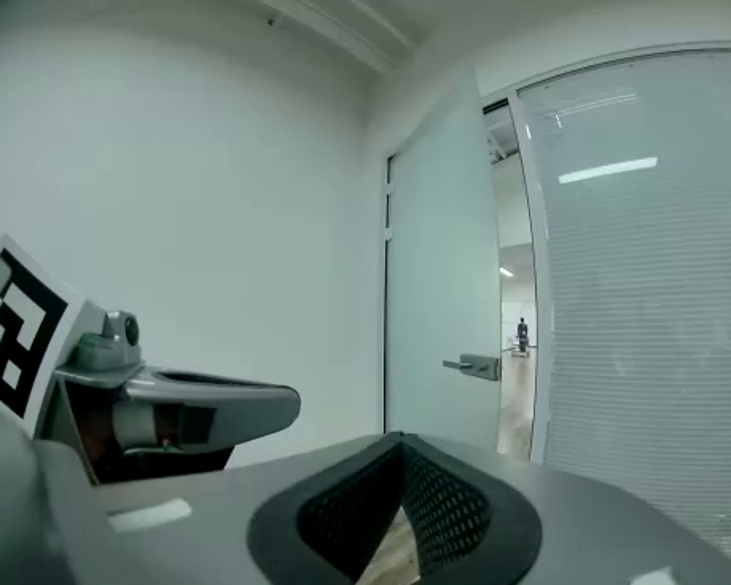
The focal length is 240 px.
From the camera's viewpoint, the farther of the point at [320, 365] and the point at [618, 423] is the point at [320, 365].
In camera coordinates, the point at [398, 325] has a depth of 1.31 m.
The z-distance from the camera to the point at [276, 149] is 1.36 m.
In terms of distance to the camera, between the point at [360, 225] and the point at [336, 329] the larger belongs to the point at [360, 225].
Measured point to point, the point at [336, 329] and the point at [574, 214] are 1.27 m apart.
